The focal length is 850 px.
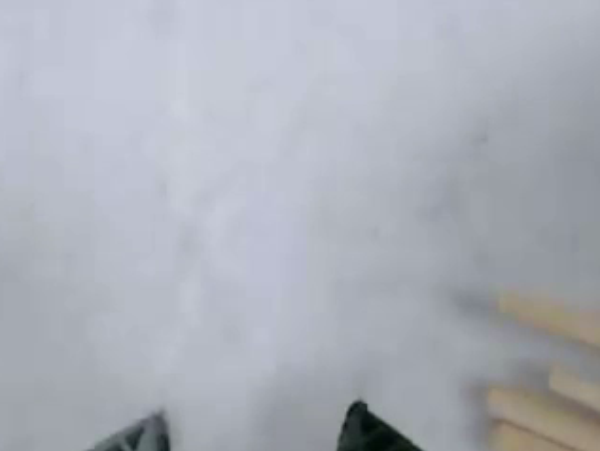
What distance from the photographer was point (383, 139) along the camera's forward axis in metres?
0.172

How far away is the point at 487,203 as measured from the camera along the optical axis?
0.161 metres

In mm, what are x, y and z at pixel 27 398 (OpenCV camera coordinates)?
(-55, 35, 167)

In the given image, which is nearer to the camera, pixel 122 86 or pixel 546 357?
pixel 546 357

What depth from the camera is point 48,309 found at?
175 millimetres

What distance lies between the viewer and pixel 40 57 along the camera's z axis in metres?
0.205

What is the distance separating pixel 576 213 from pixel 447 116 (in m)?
0.031

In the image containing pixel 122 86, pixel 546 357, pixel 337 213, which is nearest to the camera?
pixel 546 357

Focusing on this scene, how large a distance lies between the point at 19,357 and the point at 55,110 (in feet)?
0.195

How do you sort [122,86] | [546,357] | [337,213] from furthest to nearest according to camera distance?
[122,86]
[337,213]
[546,357]

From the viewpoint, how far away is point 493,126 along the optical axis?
0.168 meters

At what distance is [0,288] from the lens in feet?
0.591

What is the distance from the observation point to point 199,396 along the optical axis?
15.9cm

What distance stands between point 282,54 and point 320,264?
0.050 metres

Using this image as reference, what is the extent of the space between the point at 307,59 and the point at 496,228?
0.182ft

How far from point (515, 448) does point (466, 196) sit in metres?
0.048

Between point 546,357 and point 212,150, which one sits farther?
point 212,150

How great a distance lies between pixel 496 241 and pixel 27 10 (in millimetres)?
130

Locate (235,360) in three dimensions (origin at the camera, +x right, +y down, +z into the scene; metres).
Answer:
(-0.012, 0.026, 0.160)

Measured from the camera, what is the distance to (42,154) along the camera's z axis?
0.193m

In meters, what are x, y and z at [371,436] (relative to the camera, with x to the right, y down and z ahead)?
(0.010, 0.030, 0.119)

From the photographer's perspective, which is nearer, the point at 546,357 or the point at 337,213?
the point at 546,357

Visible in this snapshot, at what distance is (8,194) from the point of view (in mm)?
190
